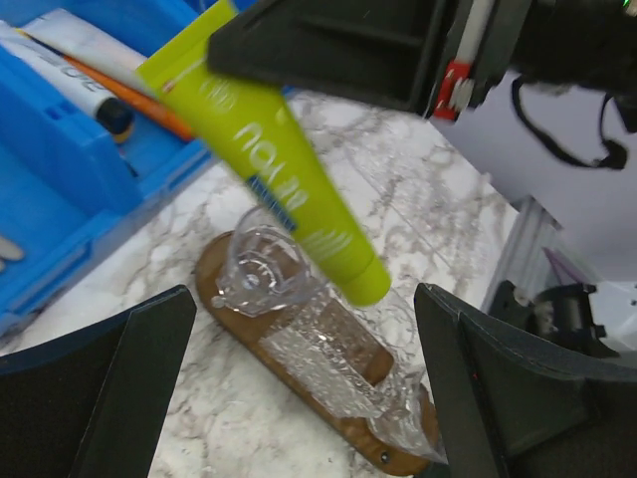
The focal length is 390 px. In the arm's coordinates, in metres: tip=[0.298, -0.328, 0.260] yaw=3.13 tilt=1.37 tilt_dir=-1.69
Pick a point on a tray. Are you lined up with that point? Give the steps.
Tray: at (343, 429)
Spot straight below the gripper: (186, 376)
Error right in the picture ≈ 0.144 m
Error up in the picture ≈ -0.042 m
Picture right, in the arm's axes = (cos(yaw), sin(yaw)) = (cos(3.13), sin(3.13)) = (-1.000, 0.012)
Picture up, in the arm's axes = (-sin(yaw), cos(yaw)) = (-0.012, -1.000)
Move = error right * picture right + error up * picture up = 0.144 * (-1.000, 0.012) + (-0.042) * (-0.012, -1.000) = (-0.143, 0.044) m
New position = tip + move = (0.298, -0.328) + (-0.143, 0.044) = (0.155, -0.284) m
Distance to move = sqrt((-0.143)^2 + 0.044^2) = 0.150 m
Lined up (within 0.02 m)? 0.150 >= 0.02, so no
